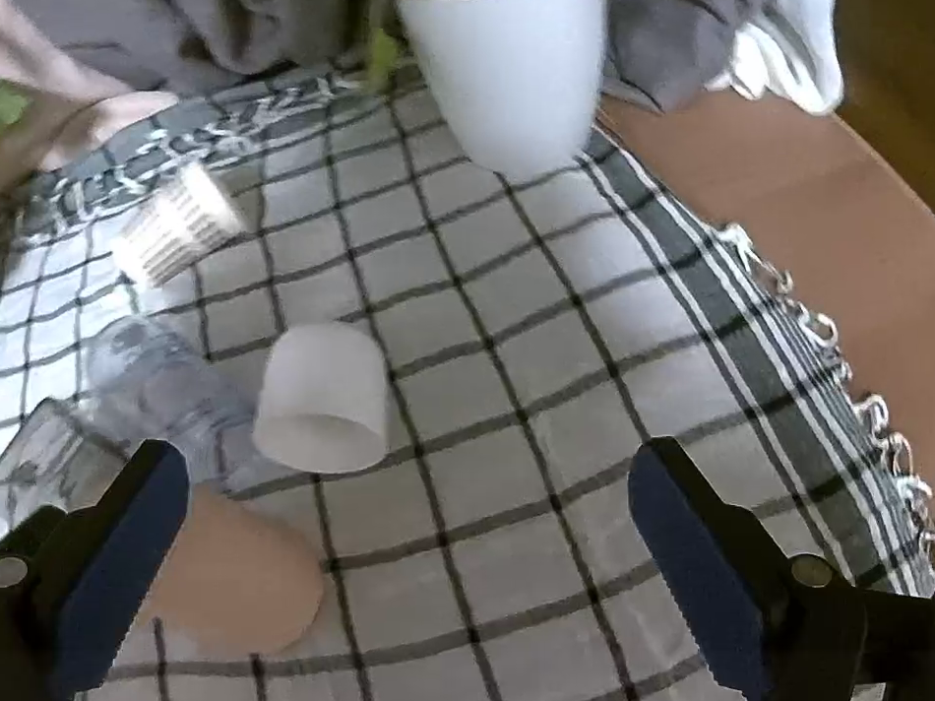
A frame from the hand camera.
Question: Would a 1.3 in slot accommodate the white cup located at (325, 383) widthwise?
Answer: no

Question: Which is closer to where the photo was taken from, the checked cloth located at (499, 698) or the white plant pot located at (510, 63)?
Answer: the checked cloth

Question: Please compare the tan cup located at (237, 583) and the white cup located at (325, 383) and say which is nearer to the camera.
Answer: the tan cup

